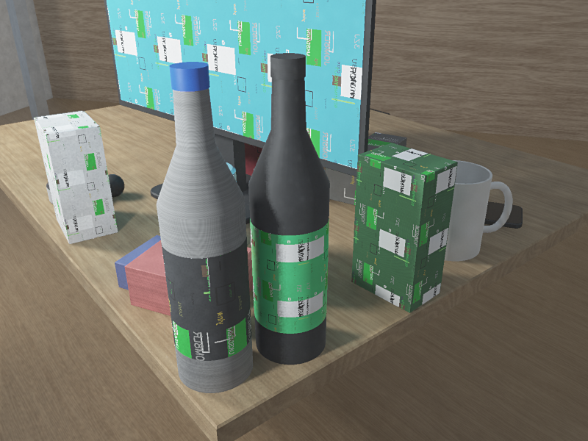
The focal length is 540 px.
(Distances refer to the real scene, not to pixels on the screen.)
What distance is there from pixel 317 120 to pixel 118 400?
1.07 meters

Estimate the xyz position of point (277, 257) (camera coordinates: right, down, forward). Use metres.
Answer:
(-0.015, 0.034, 0.500)

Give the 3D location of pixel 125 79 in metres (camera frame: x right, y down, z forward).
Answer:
(-0.316, -0.265, 1.014)

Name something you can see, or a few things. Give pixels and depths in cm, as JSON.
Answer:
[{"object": "bottle", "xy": [289, 226], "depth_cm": 48.4}, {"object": "monitor", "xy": [246, 67], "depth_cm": 78.5}, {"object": "box", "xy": [77, 175], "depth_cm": 75.4}]

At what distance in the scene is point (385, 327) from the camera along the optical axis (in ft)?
2.00

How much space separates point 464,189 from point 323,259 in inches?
10.54

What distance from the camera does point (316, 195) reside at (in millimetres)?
480

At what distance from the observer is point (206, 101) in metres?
0.42

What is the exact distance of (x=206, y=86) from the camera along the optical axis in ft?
1.38

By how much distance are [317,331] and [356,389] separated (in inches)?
39.11

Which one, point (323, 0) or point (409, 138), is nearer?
point (323, 0)

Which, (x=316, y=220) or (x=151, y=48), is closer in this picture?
(x=316, y=220)

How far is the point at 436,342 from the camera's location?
164.6 cm

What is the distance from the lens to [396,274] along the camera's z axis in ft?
2.06

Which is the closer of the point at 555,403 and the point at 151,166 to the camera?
the point at 151,166

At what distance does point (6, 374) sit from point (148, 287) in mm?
1170

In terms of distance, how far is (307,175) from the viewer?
475 mm

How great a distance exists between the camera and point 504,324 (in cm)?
172.5
